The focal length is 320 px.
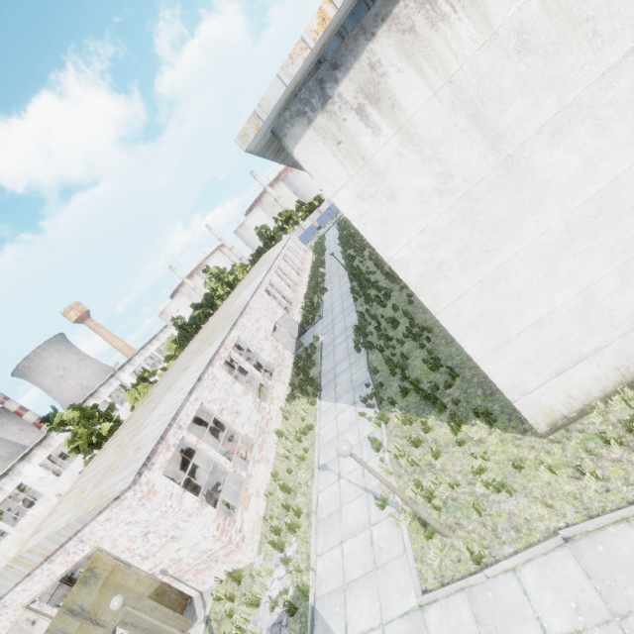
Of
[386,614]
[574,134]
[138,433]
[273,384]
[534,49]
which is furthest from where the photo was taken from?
[273,384]

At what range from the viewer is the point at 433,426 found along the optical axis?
9203mm

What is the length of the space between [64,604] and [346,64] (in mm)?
15249

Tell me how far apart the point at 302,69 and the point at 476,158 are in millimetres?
2763

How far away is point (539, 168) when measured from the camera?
4734mm

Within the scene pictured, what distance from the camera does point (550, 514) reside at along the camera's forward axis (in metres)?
5.80

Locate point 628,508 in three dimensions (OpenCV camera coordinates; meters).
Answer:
(4.93, 3.03, 5.02)

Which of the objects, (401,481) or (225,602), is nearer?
(401,481)

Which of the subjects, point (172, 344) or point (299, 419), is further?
point (172, 344)

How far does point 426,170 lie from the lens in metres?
4.79

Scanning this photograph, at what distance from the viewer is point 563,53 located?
4188 millimetres

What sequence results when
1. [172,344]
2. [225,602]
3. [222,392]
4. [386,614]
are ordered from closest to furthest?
[386,614], [225,602], [222,392], [172,344]

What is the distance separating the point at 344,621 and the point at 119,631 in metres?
13.2

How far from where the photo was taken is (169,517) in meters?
9.99

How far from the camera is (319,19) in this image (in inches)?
144

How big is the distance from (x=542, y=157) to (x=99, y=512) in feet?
46.9

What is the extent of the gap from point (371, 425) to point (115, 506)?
849 cm

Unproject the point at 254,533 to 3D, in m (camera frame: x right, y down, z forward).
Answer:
(-2.26, 7.76, 11.37)

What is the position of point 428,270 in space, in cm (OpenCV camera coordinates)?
(190, -78, 540)

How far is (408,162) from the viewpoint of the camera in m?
4.75

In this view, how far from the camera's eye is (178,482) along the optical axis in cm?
2169

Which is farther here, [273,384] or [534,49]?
[273,384]

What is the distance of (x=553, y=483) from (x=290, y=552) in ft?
25.2
